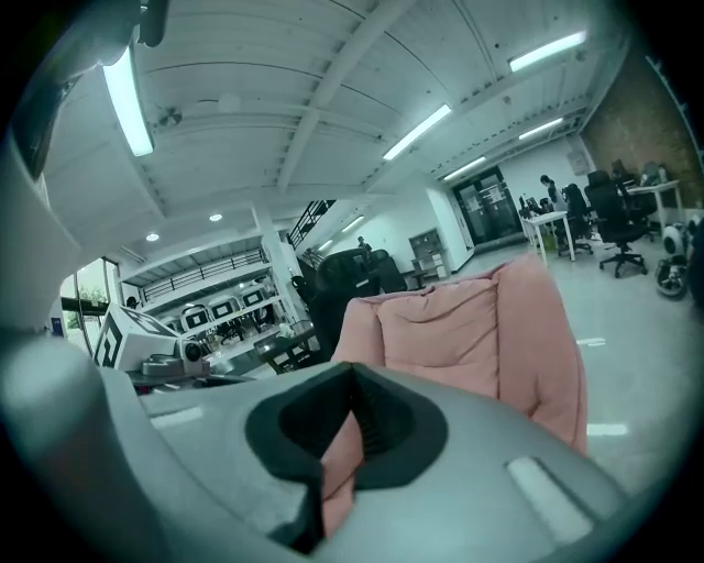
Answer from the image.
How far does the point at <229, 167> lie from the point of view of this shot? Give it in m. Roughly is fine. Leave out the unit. 1.8
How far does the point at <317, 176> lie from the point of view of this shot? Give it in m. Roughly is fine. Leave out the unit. 3.0
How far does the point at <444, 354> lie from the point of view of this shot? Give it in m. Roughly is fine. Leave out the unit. 0.4
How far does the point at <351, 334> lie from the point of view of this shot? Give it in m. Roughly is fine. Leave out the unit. 0.6
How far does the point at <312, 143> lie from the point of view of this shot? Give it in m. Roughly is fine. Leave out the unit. 2.1
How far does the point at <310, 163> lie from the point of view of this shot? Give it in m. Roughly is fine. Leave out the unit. 2.5
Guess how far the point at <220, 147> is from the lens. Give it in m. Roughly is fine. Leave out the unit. 1.4
